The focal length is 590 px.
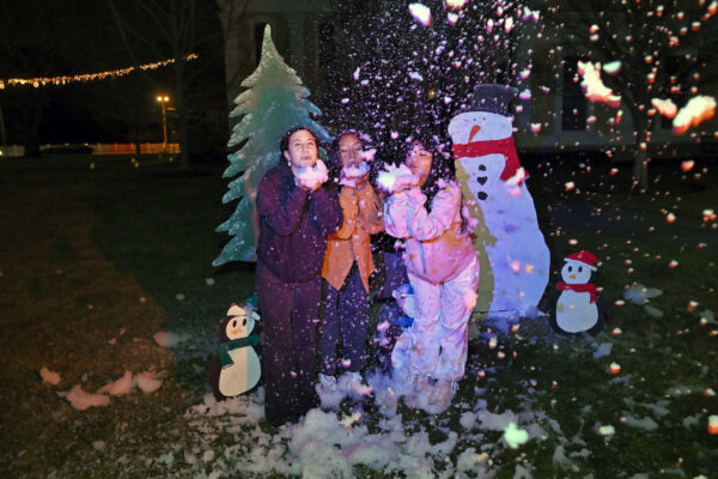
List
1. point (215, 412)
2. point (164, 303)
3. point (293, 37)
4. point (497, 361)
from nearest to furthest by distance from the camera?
point (215, 412)
point (497, 361)
point (164, 303)
point (293, 37)

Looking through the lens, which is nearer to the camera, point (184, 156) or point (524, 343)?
point (524, 343)

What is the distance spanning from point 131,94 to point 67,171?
810cm

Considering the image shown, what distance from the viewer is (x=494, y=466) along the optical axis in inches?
128

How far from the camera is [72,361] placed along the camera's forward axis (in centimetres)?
470

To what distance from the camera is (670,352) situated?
4664mm

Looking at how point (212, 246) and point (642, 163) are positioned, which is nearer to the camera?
point (212, 246)

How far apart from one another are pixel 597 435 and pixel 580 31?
11.6m

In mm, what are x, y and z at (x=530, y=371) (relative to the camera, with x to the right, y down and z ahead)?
(1250, 962, 4324)

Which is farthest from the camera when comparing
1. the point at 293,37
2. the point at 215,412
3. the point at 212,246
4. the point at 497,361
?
the point at 293,37

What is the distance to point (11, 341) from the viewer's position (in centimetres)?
515

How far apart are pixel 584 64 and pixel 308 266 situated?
53.2 ft

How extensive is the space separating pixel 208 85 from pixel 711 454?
27.6 meters

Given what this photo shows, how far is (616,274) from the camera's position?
6773 mm

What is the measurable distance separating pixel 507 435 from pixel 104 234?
8.72 m

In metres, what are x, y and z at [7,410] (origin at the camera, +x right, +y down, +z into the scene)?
(-2.33, 1.13, 3.95)

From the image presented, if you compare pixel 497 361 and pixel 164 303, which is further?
pixel 164 303

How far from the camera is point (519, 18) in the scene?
12859mm

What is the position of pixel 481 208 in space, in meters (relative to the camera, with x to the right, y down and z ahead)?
(1.04, -0.26, 5.04)

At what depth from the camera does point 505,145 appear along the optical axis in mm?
4848

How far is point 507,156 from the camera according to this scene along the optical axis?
488 centimetres

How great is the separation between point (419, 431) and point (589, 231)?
676cm

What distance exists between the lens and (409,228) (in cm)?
351
